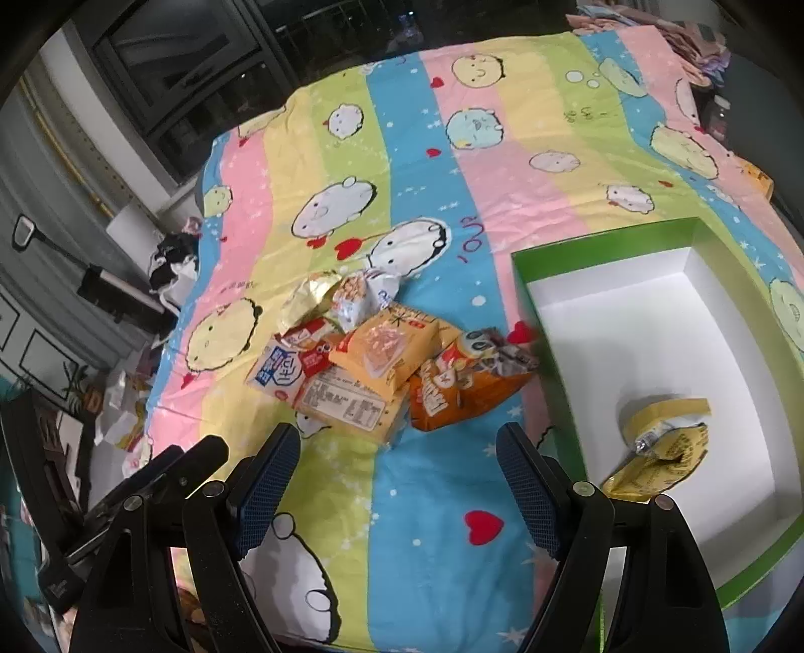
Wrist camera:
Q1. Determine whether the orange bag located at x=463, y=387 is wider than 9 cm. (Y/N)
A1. N.

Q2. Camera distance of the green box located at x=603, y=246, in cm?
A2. Approximately 19.9 cm.

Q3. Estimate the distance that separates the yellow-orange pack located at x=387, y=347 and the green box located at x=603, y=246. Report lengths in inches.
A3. My estimate is 7.7 in.

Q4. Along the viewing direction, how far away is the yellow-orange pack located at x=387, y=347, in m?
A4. Around 0.245 m.

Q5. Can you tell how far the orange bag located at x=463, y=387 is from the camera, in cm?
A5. Somewhere near 20.4 cm.

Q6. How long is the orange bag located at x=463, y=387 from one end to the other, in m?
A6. Maybe 0.089 m.

